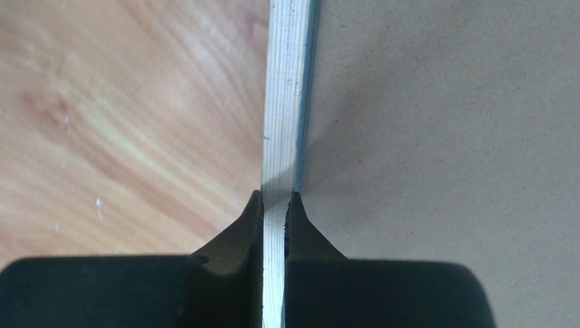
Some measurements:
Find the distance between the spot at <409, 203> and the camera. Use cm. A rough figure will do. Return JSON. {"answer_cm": 17}
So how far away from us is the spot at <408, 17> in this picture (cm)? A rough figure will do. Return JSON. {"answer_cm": 13}
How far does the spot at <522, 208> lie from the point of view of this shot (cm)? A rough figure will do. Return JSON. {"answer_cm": 17}
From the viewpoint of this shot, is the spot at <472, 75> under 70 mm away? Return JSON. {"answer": false}
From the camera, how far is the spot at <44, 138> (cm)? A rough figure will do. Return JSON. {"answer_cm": 18}
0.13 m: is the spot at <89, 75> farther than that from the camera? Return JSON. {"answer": true}
